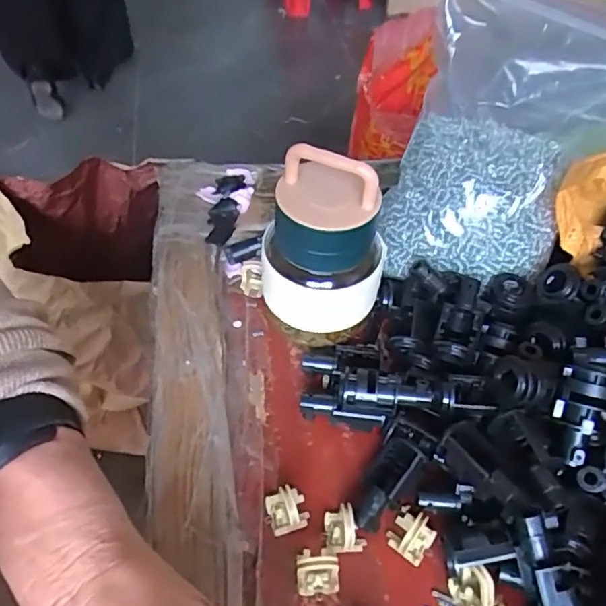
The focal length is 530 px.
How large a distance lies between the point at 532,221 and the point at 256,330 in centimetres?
19.5

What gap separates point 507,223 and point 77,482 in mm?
280

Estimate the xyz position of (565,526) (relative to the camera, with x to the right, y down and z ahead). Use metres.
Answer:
(0.132, 0.112, 0.266)

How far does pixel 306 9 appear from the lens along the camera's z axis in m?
2.505

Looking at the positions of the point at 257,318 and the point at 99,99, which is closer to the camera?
the point at 257,318

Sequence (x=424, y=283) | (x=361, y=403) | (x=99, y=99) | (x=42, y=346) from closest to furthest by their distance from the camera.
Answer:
1. (x=42, y=346)
2. (x=361, y=403)
3. (x=424, y=283)
4. (x=99, y=99)

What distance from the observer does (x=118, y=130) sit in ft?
6.565

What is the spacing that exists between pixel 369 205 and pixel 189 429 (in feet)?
0.542

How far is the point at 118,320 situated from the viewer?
0.659 meters

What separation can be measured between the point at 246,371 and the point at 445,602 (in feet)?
0.577

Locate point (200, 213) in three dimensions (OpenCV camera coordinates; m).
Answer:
(-0.081, -0.072, 0.424)

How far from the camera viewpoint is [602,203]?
1.219ft

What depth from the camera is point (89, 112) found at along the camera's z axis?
199.5 cm

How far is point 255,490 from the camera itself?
0.306 m

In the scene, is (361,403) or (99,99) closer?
(361,403)

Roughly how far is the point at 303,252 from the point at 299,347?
0.083 meters

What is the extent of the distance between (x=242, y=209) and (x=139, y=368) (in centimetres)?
40.0

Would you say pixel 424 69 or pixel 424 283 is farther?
pixel 424 69

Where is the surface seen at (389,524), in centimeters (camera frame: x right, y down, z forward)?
(4.8, 12.3, 29.4)

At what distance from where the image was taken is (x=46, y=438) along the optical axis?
0.243 m

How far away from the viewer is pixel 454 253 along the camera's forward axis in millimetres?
347

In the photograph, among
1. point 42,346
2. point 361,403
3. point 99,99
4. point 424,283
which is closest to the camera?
point 42,346

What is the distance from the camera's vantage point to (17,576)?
219mm
